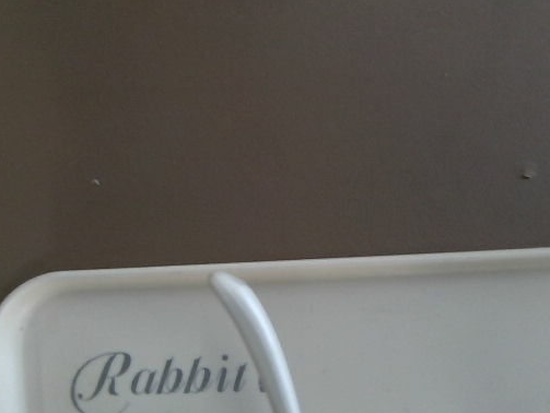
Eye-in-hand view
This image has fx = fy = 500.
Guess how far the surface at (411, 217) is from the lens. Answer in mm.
~196 millimeters
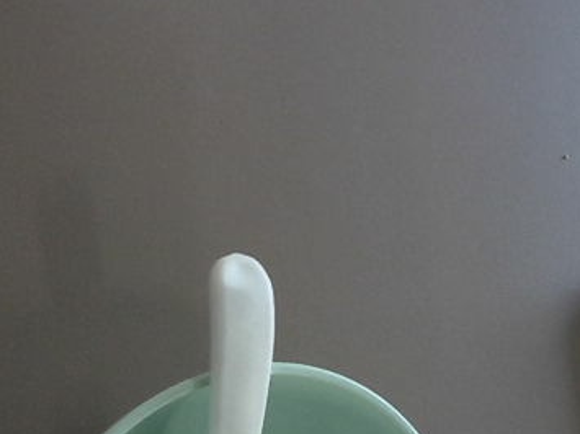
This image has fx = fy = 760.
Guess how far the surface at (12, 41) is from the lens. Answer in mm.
~247 millimeters
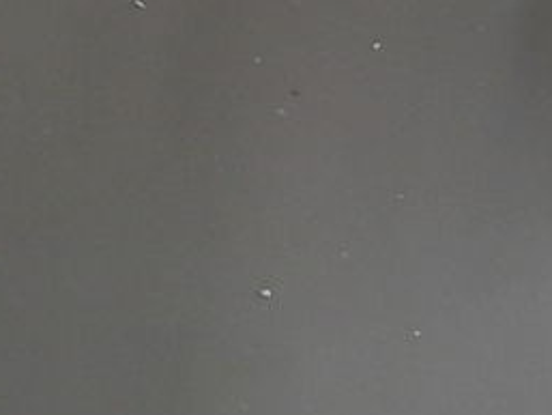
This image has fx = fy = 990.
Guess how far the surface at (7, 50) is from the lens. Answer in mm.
~358 millimeters
